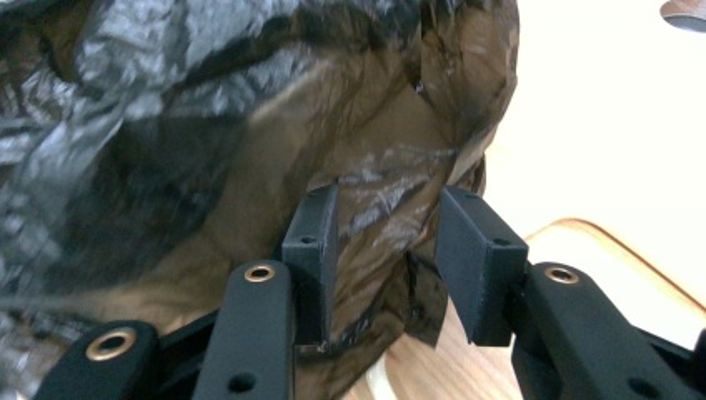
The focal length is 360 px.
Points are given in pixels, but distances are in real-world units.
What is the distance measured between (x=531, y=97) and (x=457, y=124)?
190 millimetres

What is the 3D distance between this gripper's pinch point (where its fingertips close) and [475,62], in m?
0.06

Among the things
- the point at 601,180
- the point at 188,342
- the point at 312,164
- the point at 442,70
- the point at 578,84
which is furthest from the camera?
the point at 578,84

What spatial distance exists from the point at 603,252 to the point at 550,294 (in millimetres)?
170

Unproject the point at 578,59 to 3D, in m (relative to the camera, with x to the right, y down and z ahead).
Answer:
(0.176, -0.109, 0.280)

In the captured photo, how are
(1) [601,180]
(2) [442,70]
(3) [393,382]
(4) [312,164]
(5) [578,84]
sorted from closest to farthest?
1. (4) [312,164]
2. (2) [442,70]
3. (3) [393,382]
4. (1) [601,180]
5. (5) [578,84]

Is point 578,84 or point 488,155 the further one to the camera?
point 578,84

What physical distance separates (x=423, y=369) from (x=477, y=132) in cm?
12.8

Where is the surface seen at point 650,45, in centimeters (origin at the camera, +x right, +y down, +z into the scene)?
(22.8, -11.7, 27.4)

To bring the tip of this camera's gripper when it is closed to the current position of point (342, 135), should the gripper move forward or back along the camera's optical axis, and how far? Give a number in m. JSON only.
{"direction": "back", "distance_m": 0.020}

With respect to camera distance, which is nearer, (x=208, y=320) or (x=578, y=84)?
(x=208, y=320)

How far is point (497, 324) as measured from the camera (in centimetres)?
7.6

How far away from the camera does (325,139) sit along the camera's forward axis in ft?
0.29

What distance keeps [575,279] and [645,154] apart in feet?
0.71

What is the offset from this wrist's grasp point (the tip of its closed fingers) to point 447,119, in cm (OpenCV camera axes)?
(2.2, -3.3, 0.6)

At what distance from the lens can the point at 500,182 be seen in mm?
233

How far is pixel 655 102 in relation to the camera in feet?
0.81

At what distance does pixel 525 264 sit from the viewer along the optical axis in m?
0.07

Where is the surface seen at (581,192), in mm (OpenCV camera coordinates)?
(140, -4, 219)

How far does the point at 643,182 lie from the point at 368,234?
20.6cm

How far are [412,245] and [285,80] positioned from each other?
0.07 metres

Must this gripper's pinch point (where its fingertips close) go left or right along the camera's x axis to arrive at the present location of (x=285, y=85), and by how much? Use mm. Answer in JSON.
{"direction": "left", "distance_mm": 24}

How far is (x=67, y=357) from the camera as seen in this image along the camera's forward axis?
0.05 meters

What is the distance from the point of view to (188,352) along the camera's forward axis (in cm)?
6.4

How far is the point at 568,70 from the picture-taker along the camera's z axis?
0.902 ft

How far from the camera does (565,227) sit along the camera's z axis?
20.9cm

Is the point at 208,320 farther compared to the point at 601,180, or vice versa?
the point at 601,180
